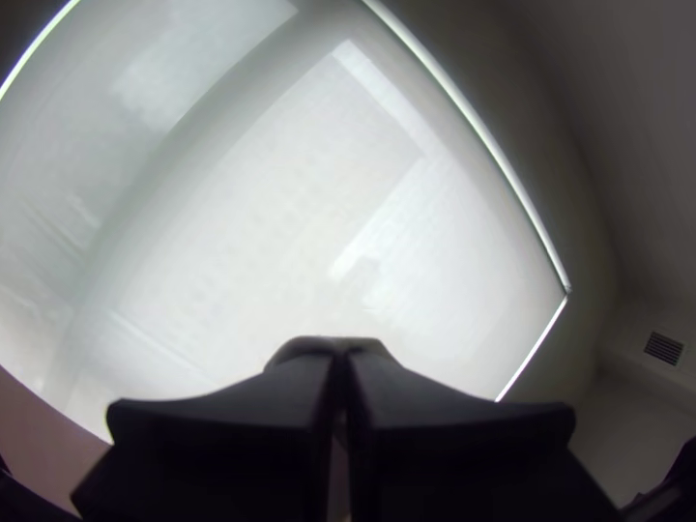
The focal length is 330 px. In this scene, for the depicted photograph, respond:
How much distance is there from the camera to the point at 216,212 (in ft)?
2.181

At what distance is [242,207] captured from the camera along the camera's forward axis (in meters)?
0.686

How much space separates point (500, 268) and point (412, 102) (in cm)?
59.5

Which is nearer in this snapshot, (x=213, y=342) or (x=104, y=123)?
(x=104, y=123)

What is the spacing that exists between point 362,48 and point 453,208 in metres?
0.497

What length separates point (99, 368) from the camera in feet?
1.980

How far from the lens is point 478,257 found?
97.3cm

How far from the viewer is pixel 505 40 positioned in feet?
2.723

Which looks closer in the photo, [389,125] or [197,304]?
[197,304]

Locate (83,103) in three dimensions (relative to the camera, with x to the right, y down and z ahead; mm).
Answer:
(-568, -346, 492)

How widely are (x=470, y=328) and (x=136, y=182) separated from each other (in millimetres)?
1020

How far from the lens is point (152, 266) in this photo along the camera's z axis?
630 millimetres

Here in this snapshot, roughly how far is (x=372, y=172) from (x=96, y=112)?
0.665 metres

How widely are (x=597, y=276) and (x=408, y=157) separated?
1.191 meters

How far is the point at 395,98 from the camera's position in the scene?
769 mm

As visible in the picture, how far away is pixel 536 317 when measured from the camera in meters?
1.170

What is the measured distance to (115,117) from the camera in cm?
53.3

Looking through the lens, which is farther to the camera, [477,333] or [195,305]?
[477,333]

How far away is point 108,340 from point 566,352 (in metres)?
1.736

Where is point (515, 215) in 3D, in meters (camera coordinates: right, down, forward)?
(0.559, -0.154, 1.007)

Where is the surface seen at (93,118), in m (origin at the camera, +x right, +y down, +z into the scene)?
(-0.541, -0.310, 0.511)
